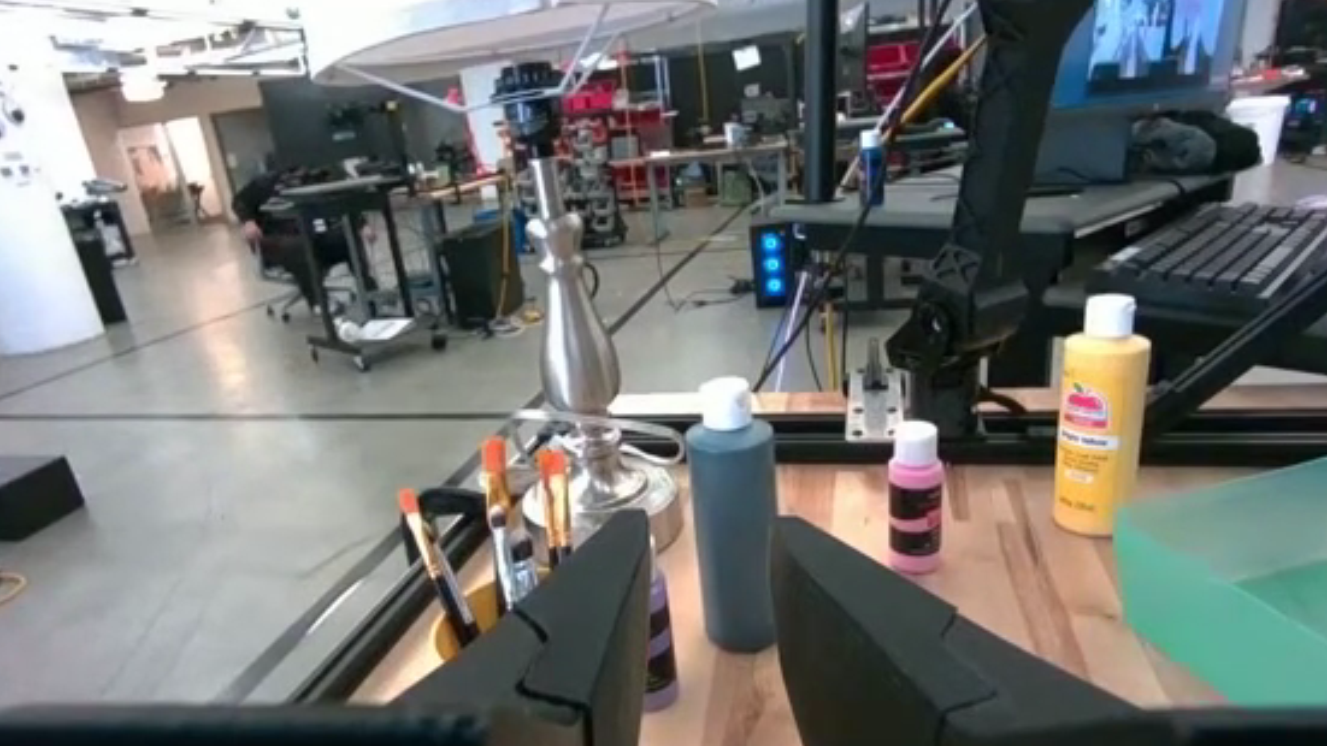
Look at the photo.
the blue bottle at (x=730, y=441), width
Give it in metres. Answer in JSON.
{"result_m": 0.046}
